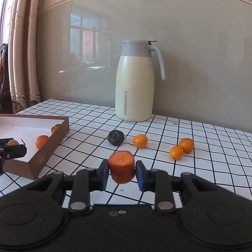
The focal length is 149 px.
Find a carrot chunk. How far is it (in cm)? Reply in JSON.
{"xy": [122, 166], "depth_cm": 13.1}
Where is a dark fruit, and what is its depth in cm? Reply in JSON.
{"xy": [116, 137], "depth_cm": 36.7}
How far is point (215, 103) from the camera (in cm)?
48.2
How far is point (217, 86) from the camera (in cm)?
45.5
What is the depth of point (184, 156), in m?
0.333
